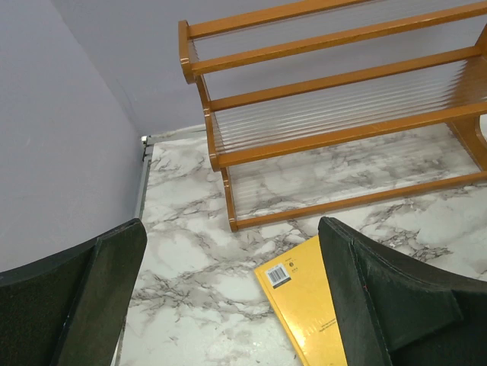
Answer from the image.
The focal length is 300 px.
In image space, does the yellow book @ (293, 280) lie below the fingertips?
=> yes
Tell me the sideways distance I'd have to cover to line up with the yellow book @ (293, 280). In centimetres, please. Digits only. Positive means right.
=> +8.4
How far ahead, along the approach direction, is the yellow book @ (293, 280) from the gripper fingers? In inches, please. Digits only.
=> 4.4
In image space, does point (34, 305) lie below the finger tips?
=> yes
